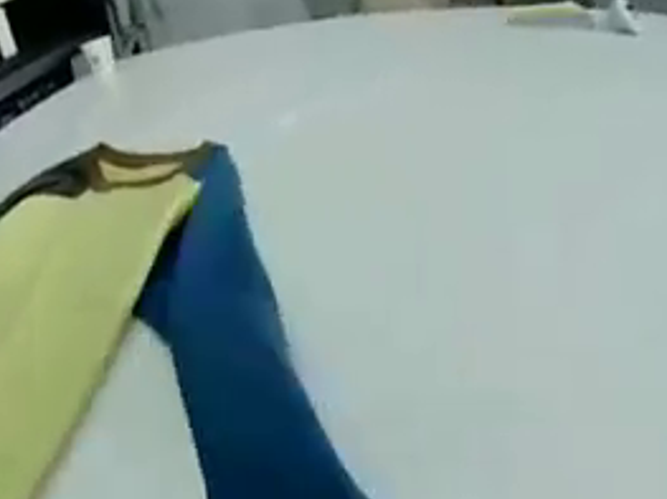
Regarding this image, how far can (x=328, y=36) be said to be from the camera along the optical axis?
2.960 feet

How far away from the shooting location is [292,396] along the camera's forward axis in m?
0.207

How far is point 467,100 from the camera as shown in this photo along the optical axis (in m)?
0.522

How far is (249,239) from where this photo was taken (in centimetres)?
33.5

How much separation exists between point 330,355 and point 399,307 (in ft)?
0.154

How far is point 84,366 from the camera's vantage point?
10.49 inches

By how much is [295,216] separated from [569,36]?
0.581 metres

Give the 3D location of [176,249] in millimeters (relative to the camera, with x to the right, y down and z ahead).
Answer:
(-105, -1, 350)

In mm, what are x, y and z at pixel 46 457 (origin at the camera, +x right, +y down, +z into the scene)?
(-142, 99, 222)

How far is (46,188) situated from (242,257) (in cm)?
29.8

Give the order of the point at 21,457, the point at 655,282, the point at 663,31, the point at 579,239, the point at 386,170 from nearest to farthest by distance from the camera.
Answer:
the point at 21,457 → the point at 655,282 → the point at 579,239 → the point at 386,170 → the point at 663,31

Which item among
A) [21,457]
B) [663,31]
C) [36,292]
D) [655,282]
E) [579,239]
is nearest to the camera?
[21,457]

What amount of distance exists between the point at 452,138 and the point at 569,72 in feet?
0.774

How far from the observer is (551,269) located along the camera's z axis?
0.933ft

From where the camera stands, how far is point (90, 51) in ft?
3.517

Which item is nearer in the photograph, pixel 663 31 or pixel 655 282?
pixel 655 282

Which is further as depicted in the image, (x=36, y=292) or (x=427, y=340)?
(x=36, y=292)

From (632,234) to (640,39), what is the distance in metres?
0.564

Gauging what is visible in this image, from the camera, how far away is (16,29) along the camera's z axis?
3293 mm

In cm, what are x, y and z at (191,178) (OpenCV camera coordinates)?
(-11.8, -6.0, 43.7)

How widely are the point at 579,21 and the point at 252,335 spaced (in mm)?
788

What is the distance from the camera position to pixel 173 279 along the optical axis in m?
0.316

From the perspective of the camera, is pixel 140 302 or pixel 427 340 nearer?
pixel 427 340
